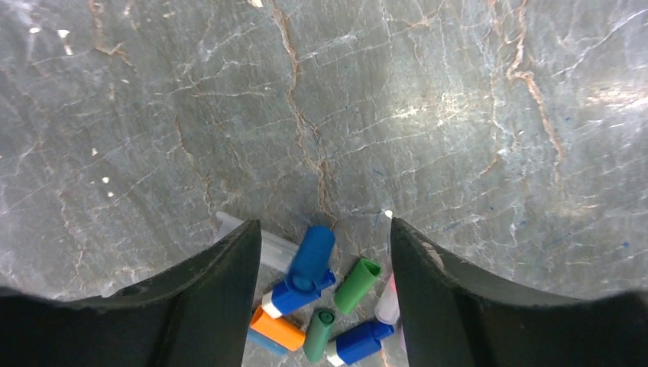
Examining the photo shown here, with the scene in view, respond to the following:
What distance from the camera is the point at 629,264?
17.8 cm

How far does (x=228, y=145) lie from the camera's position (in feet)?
0.472

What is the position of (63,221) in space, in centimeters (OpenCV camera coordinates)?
(-12.9, 1.8, 15.8)

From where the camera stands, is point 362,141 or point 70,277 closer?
point 362,141

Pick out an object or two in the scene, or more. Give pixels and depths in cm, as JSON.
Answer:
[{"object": "green cap", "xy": [357, 284], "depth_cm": 16.8}, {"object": "blue cap", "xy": [313, 256], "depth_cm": 15.0}, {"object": "orange cap", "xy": [277, 327], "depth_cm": 17.7}]

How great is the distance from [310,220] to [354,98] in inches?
2.43

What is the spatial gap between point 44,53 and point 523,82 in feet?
0.625

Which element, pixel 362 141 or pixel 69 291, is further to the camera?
pixel 69 291

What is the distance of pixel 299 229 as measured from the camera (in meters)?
0.163

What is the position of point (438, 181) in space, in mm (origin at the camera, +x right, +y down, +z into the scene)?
(51, -1, 154)

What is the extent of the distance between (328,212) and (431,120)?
0.206ft

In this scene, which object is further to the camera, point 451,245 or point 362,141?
point 451,245

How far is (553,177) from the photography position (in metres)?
0.154

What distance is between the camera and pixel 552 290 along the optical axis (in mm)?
184

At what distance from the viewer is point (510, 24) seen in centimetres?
12.6

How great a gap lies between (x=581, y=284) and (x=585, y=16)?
0.461ft

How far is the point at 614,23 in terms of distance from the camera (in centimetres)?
12.6

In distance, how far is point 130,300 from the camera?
6.5cm
